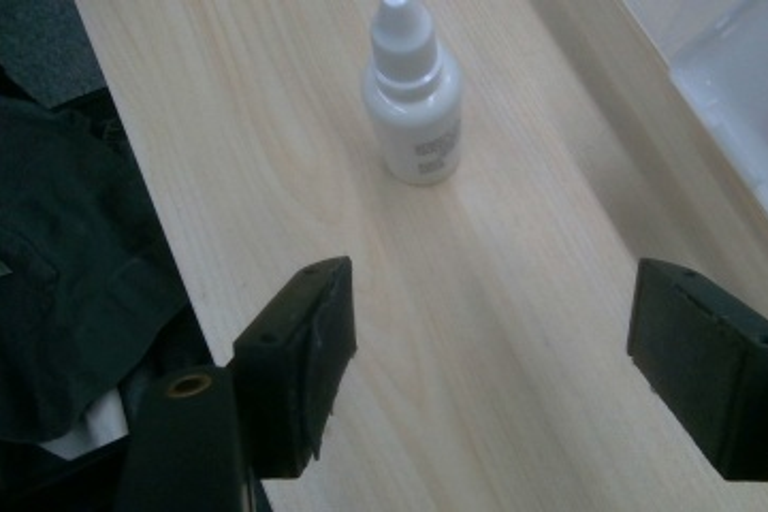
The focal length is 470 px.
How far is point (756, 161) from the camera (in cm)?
12.4
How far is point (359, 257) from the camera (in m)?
0.17
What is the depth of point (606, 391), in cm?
16.5
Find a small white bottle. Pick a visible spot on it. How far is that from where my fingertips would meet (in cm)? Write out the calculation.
Where the fingertips would meet: pixel (486, 282), depth: about 11.2 cm
Small white bottle: pixel (410, 82), depth: about 12.4 cm
Ahead = object depth - fingertip depth = 12.4 - 11.2 = 1.2 cm
Right of the fingertips: about -1.9 cm
Down from the fingertips: about -5.3 cm
Total distance = sqrt(ahead^2 + right^2 + down^2) = sqrt(1.2^2 + (-1.9)^2 + (-5.3)^2) = 5.8 cm
